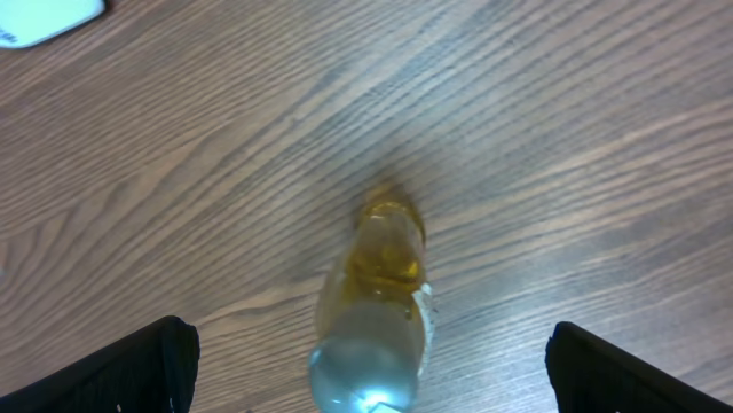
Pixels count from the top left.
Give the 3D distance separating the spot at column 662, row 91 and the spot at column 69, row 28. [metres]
~0.394 m.

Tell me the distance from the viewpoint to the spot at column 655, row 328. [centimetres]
~24.8 cm.

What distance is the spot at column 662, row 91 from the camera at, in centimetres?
~22.5 cm.

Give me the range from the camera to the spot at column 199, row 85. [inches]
~10.2 in.

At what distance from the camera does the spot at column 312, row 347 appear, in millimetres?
~280 mm.

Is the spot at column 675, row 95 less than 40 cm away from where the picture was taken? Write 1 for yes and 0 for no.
1

